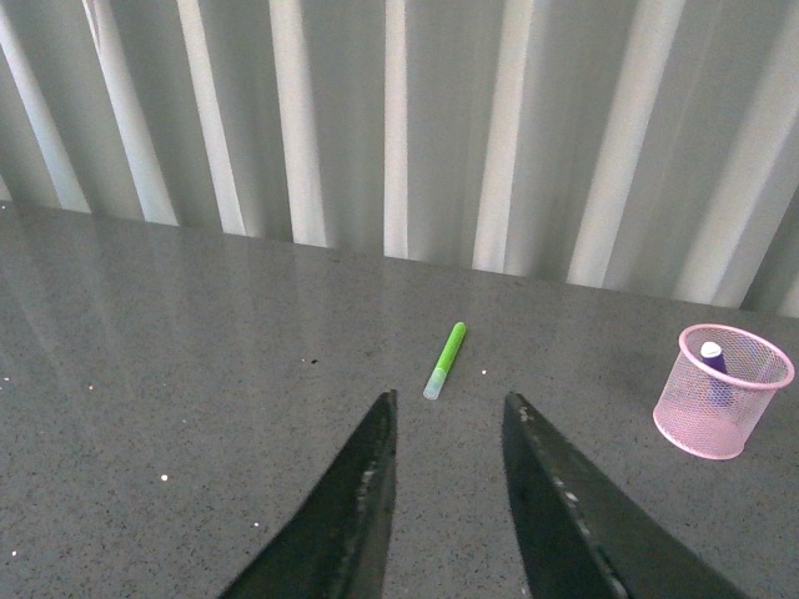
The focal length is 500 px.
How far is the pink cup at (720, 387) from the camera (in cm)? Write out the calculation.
True span ~ 12.3 cm
Edge pixels: (689, 450), (748, 332)
Span in the image = sqrt((748 - 689)**2 + (450 - 332)**2) = 132 px
Depth = focal length * true span / span in the image = 500 * 12.3 / 132 = 46.6 cm
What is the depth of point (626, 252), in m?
0.699
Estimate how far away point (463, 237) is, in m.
0.766
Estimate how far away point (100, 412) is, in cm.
47.9
